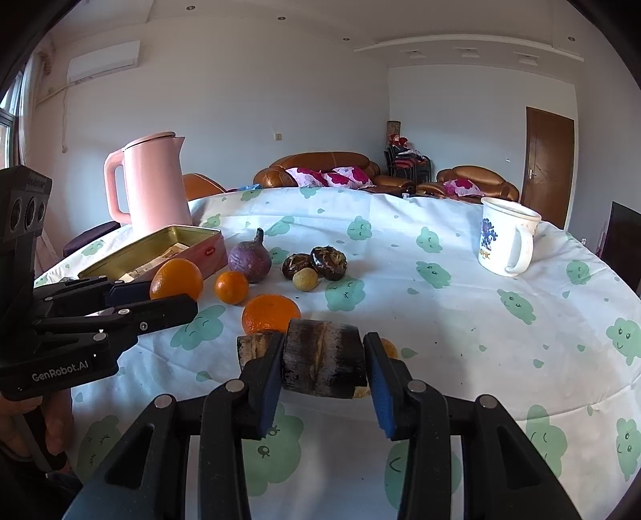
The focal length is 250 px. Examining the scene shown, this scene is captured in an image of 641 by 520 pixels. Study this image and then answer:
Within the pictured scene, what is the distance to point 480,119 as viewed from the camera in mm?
2769

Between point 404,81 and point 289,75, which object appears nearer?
point 289,75

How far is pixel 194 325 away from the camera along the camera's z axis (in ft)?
0.69

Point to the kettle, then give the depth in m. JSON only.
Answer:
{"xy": [157, 180], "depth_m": 0.365}

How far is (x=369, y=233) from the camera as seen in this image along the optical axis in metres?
0.41

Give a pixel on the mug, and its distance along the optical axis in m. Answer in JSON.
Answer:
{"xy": [504, 244], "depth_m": 0.263}

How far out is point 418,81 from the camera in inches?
124.61

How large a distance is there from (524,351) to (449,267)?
0.540 feet

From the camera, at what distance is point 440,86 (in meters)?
2.95

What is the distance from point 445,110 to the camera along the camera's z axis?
3.12 metres

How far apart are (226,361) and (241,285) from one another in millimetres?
83

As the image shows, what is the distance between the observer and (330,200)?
0.46m

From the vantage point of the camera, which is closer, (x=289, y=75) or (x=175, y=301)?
(x=175, y=301)

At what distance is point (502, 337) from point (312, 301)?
0.633 ft

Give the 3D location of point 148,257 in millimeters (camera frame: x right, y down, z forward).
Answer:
(-294, -30, 335)

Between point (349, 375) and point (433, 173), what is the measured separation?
4519mm

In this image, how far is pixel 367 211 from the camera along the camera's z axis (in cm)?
43.2

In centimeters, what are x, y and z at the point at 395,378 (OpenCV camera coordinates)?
(2.6, 3.7, 8.1)

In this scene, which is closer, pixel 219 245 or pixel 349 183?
pixel 219 245
